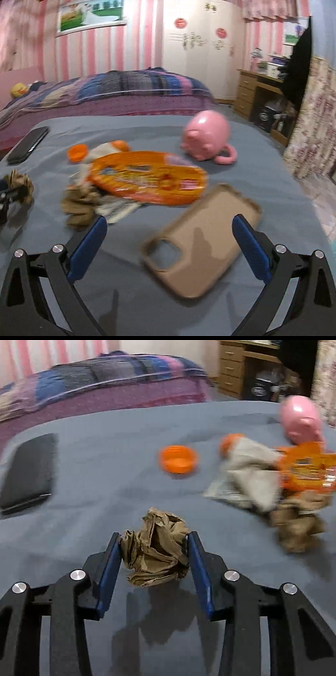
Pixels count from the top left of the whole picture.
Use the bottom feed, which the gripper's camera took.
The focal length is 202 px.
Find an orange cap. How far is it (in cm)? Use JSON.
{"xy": [178, 458], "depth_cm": 24.1}
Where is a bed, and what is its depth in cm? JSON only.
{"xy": [75, 379], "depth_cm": 88.3}
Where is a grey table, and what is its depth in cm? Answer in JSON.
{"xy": [105, 490], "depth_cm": 21.4}
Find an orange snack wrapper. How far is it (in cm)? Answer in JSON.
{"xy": [310, 473], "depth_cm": 18.5}
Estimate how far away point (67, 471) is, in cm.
24.6
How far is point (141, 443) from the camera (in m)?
0.277
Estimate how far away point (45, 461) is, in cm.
24.4
